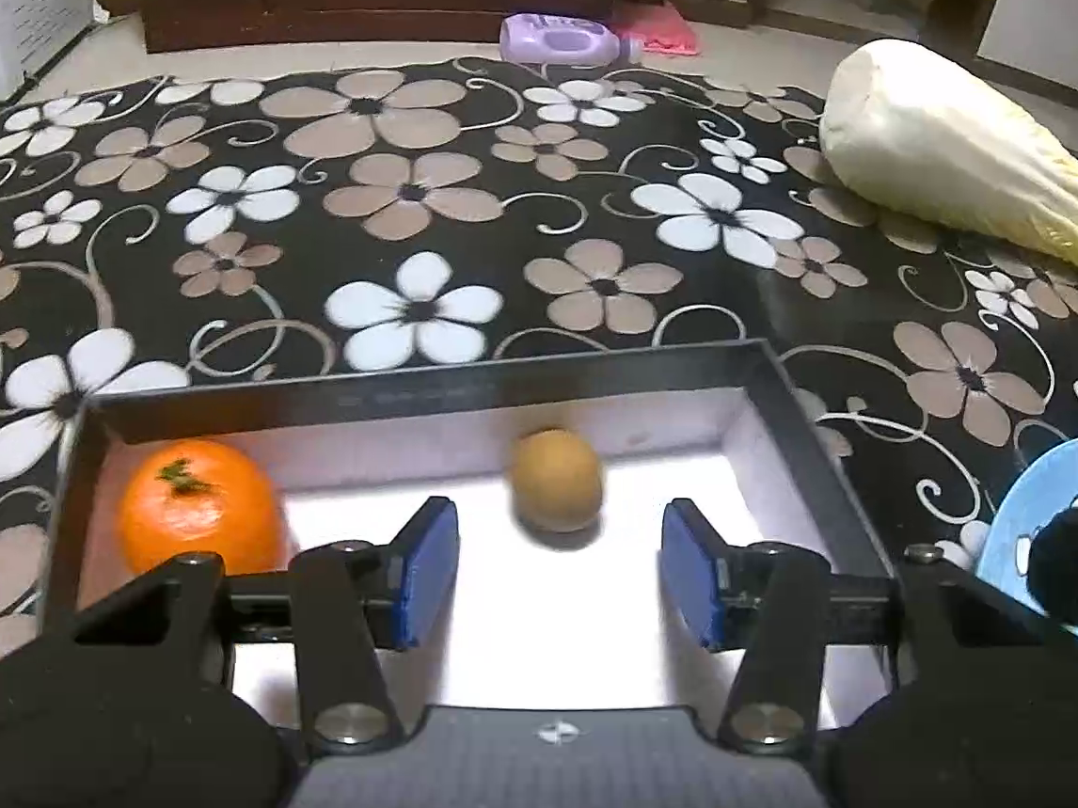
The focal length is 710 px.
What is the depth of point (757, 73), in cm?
173.4
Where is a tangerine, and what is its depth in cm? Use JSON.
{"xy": [201, 520], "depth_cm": 13.3}
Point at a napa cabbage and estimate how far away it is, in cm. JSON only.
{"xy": [968, 175], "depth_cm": 29.5}
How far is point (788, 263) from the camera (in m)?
0.289
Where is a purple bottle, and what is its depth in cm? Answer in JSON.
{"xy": [559, 40], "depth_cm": 145.3}
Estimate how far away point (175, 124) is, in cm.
31.2
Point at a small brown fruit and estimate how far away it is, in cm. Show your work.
Location: (559, 481)
Endpoints: (555, 429), (555, 531)
Size in pixels = 531 - 429 = 102 px
Real size ≈ 2.5 cm
Distance = focal length * real size / size in pixels = 710 * 2.5 / 102 = 17.4 cm
